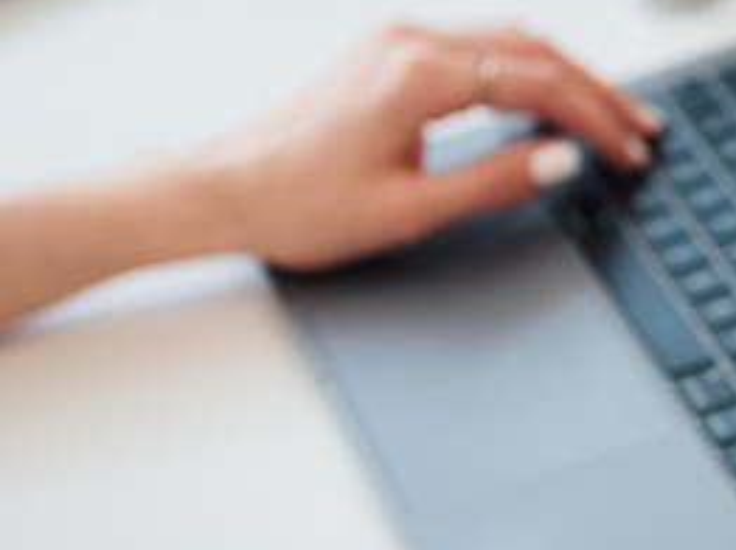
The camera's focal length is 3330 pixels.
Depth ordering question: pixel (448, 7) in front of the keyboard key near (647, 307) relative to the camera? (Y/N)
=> N
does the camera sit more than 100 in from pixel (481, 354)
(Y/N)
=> N
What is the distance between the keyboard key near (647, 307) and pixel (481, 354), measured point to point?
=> 2.2 in
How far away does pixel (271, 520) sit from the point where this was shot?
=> 41.5 in
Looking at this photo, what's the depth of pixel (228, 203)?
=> 45.3 in
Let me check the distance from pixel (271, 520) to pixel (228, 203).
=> 5.6 in
